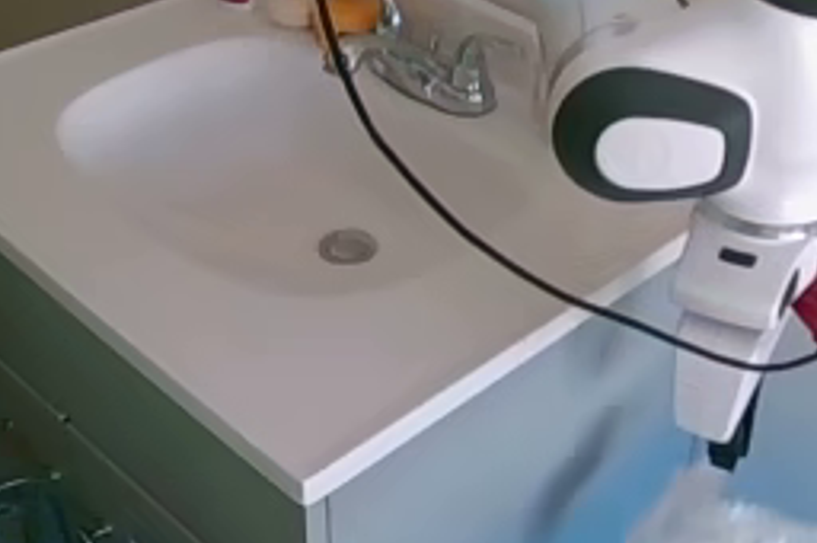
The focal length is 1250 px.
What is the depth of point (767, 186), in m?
0.708
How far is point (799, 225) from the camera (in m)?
0.717
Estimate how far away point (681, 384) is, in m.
0.729
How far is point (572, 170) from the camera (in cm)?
69.5
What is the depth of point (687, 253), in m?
0.725
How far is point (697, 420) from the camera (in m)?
0.734
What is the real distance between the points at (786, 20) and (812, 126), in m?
0.062
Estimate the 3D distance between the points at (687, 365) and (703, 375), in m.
0.011
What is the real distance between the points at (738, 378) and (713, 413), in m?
0.029
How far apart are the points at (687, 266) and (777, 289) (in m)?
0.052
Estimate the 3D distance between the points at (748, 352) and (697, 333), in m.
0.031
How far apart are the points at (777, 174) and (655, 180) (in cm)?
7.3
